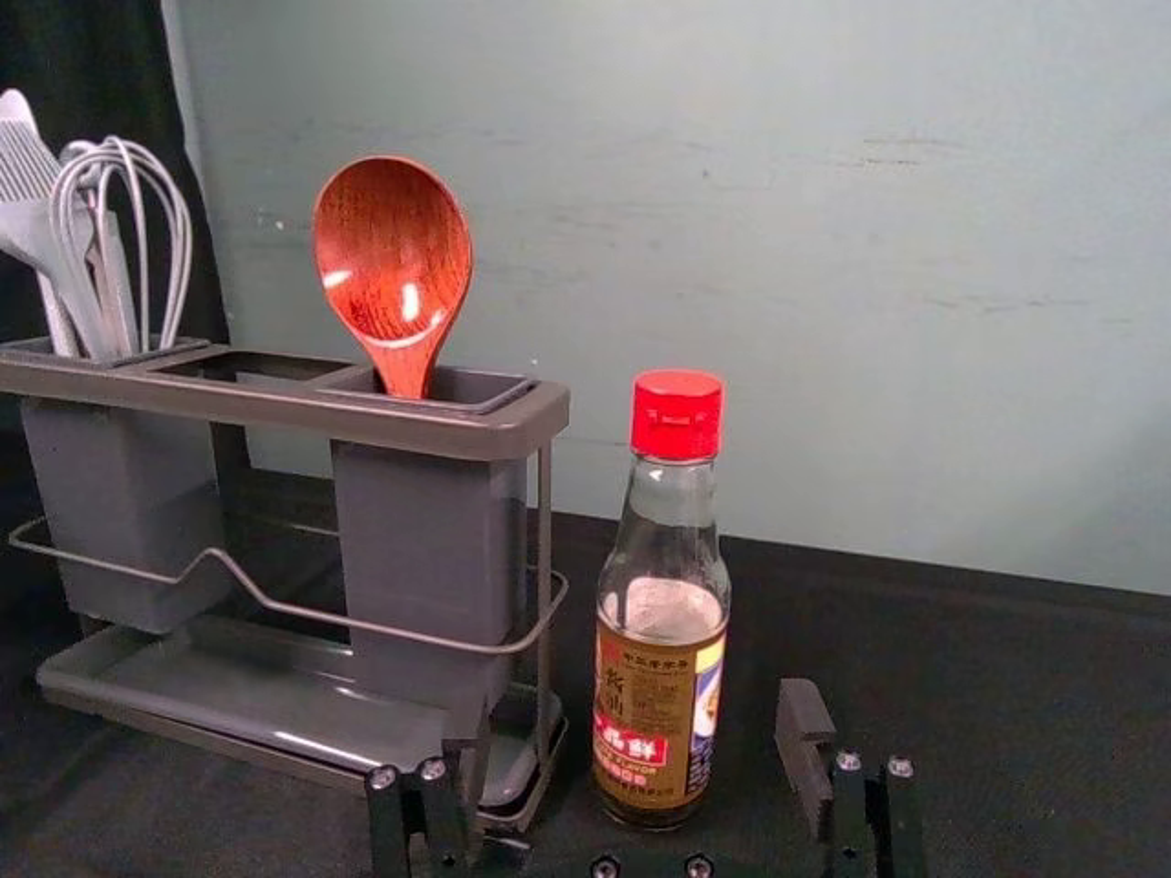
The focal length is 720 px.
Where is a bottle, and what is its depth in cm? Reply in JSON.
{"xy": [665, 589], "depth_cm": 23.7}
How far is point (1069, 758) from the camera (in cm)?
31.6
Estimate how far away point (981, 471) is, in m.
0.74
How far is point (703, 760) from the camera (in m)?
0.27
